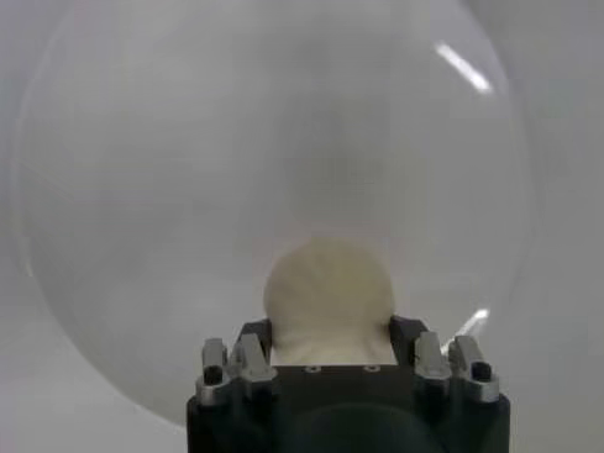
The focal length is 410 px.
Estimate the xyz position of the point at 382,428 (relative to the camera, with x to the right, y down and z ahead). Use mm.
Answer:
(25, 64, 126)

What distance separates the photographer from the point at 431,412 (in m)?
0.139

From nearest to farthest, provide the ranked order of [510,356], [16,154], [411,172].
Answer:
[16,154] < [411,172] < [510,356]

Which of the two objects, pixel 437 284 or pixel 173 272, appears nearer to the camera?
pixel 173 272

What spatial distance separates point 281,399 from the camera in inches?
5.72

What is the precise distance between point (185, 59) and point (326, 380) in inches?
7.89

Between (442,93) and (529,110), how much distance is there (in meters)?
0.081

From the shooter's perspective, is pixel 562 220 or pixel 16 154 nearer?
pixel 16 154

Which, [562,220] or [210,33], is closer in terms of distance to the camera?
[210,33]

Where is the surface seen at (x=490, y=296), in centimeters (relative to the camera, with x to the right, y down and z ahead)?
(14.1, 5.3, 29.8)

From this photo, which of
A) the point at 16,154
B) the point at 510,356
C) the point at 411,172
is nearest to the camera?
the point at 16,154

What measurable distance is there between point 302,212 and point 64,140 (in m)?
0.146

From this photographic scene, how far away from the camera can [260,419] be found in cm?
13.6

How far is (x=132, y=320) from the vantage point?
255 millimetres

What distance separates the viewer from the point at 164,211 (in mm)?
252

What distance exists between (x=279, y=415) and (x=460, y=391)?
0.068 m

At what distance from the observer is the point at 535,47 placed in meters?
0.300

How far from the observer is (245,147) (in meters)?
0.259

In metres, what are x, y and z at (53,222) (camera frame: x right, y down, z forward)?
(-0.145, -0.002, 0.241)

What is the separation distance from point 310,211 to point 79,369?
0.176 meters

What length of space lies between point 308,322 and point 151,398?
0.121 m

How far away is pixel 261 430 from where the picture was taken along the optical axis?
131 mm

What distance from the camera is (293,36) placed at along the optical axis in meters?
0.257
